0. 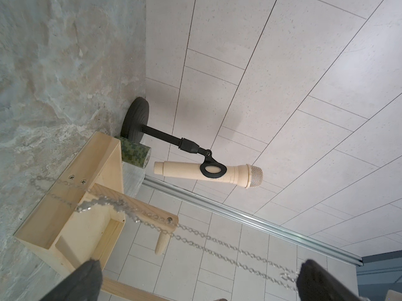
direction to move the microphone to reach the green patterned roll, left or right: left
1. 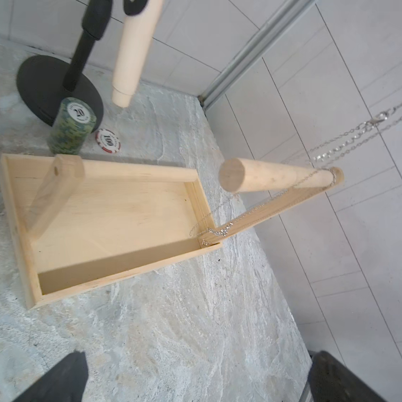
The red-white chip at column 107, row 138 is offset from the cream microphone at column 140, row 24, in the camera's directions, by 8.3 centimeters to the left, 6.7 centimeters down and 12.9 centimeters forward.
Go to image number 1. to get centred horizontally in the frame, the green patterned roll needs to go right.
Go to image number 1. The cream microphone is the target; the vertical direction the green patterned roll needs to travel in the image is up.
